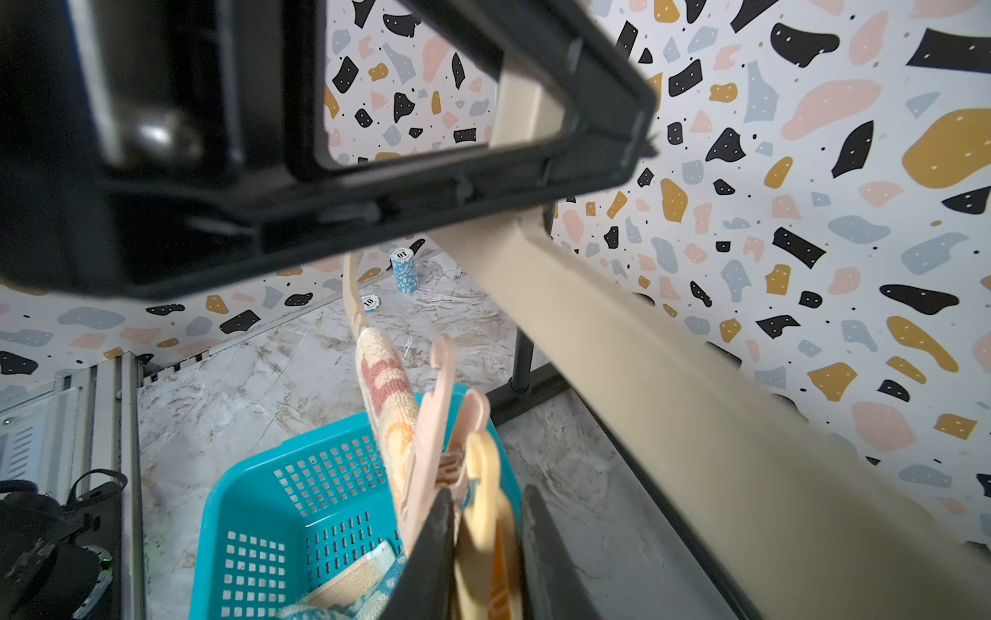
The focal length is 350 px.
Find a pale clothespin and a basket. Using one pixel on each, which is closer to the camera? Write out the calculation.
Pale clothespin: at (486, 552), depth ≈ 6.9 cm
Basket: at (297, 513), depth ≈ 37.4 cm
Comparison: 6.9 < 37.4
Answer: pale clothespin
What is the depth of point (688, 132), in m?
0.462
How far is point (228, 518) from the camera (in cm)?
30.9
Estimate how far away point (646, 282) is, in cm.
61.0
